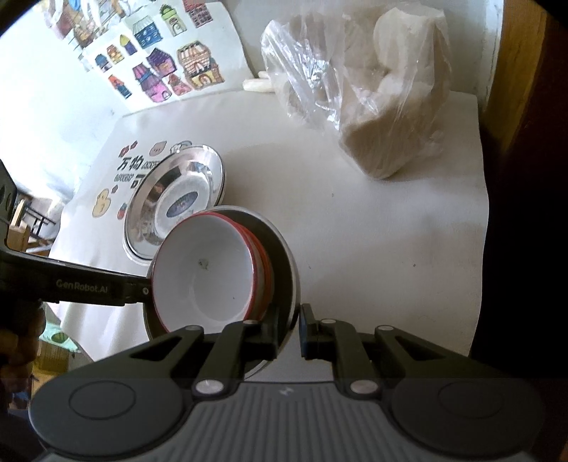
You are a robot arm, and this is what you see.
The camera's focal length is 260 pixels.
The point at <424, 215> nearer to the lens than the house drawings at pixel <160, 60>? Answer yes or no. yes
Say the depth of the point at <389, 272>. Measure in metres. 0.214 m
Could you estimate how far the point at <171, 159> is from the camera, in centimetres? 32.8 cm
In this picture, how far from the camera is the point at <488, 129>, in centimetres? 22.1 cm
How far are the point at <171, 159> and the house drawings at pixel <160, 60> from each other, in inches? 9.5 in
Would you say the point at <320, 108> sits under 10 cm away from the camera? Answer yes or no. no
